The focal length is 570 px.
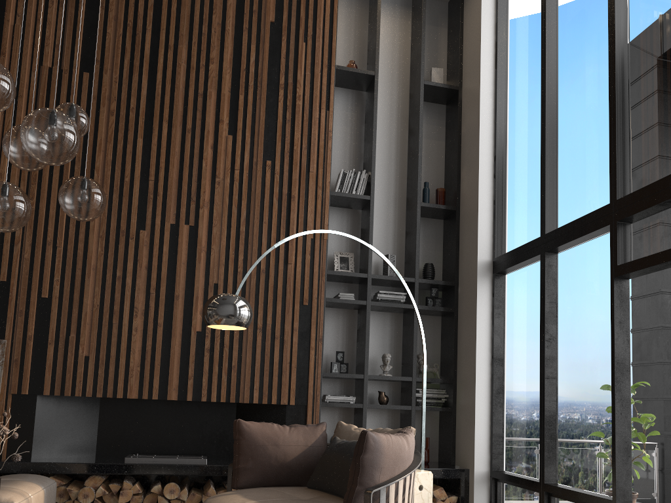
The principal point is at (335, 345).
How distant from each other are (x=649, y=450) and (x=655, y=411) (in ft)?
1.58

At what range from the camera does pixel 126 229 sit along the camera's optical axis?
5176mm

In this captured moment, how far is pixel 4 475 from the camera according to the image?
4390 millimetres

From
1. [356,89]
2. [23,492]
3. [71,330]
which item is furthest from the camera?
[356,89]

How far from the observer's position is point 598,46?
14.6ft

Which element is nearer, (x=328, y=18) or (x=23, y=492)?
(x=23, y=492)

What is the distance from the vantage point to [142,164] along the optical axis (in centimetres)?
526

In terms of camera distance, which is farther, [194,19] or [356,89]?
[356,89]

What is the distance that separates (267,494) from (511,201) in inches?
145

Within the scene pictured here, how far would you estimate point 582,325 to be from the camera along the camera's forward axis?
4.43 m

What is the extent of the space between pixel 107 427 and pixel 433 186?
4264 millimetres

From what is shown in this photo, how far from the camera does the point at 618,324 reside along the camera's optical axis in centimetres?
393

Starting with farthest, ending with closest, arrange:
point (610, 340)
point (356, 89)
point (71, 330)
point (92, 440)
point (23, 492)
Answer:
1. point (356, 89)
2. point (92, 440)
3. point (71, 330)
4. point (610, 340)
5. point (23, 492)

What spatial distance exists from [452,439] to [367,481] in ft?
9.10

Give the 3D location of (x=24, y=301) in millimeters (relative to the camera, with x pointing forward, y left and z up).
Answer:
(4914, 2664, 371)

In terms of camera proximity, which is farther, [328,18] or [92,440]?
[328,18]

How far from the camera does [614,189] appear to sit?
401 centimetres

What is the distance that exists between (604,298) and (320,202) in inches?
108

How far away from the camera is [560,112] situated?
4885mm

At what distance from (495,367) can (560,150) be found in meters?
2.01

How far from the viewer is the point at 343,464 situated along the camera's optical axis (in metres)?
3.82

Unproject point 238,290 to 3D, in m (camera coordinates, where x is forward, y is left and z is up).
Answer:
(3.78, 0.64, 0.36)

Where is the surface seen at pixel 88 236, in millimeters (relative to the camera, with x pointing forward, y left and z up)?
(5097, 2198, 961)
